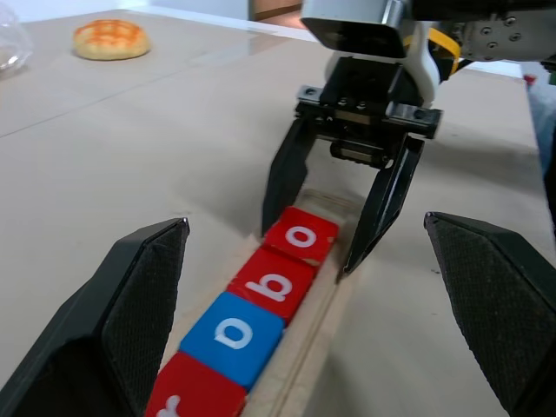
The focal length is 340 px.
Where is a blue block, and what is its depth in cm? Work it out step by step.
Location: (234, 339)
Edge pixels: (201, 317), (269, 357)
Apparent span = sqrt((269 - 201)^2 + (357 - 317)^2) = 79 px
Real span ≈ 3.2 cm
Distance = focal length * real span / apparent span = 340 * 3.2 / 79 = 13.8 cm
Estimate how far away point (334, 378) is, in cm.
13.4
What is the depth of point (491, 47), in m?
0.21
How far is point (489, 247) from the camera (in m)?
0.07
